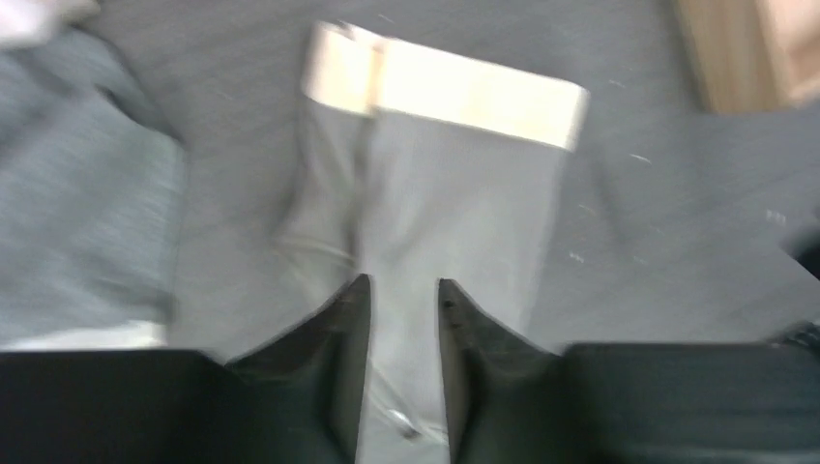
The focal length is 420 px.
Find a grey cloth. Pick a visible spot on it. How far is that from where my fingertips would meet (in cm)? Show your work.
Where the fingertips would meet: pixel (402, 284), depth ≈ 14.9 cm
Grey cloth: pixel (92, 161), depth ≈ 17.7 cm
Forward = object depth − fingertip depth = 17.7 − 14.9 = 2.8 cm
Right of the fingertips ≈ -13.4 cm
Down from the fingertips ≈ -4.9 cm
Distance = √(forward² + right² + down²) = √(2.8² + (-13.4)² + (-4.9)²) = 14.5 cm
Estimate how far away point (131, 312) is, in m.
0.22
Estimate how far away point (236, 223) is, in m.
0.23
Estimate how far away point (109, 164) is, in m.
0.18
